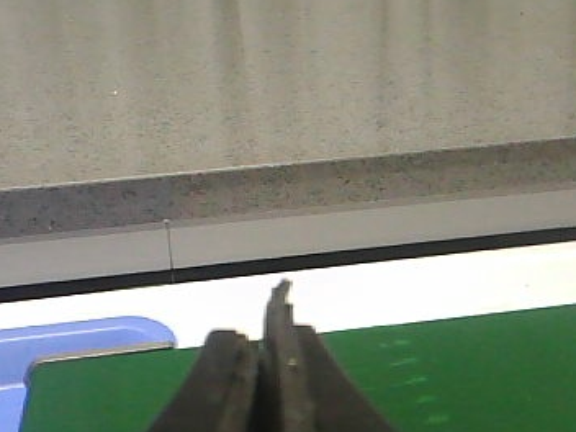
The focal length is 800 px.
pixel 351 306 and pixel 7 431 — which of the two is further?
pixel 351 306

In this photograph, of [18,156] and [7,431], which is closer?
[7,431]

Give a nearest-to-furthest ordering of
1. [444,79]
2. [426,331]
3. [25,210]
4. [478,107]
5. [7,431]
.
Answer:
[426,331] < [7,431] < [25,210] < [478,107] < [444,79]

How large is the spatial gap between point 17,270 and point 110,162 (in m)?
0.11

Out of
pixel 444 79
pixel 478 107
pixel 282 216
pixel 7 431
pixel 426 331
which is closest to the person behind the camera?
pixel 426 331

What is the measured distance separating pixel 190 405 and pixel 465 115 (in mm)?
595

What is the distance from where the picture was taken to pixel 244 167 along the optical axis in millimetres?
587

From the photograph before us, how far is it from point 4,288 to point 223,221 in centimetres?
17.6

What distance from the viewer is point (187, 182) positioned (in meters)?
0.58

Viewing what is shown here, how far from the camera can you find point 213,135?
64.7cm

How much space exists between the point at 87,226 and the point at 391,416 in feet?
0.97

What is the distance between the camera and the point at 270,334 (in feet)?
0.38

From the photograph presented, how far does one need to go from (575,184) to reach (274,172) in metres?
0.24

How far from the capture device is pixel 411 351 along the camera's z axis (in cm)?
43.2

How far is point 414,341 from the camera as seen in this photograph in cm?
44.0

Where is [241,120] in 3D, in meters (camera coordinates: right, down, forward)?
(-0.039, -0.081, 0.675)

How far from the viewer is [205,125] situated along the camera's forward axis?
66.6 cm

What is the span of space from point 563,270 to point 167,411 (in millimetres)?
575

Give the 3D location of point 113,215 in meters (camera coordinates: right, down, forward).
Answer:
(-0.129, -0.001, 0.588)

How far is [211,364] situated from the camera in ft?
0.34

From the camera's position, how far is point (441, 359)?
426mm

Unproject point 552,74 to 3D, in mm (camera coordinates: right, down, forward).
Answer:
(239, -129, 736)

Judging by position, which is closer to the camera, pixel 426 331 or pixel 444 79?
pixel 426 331
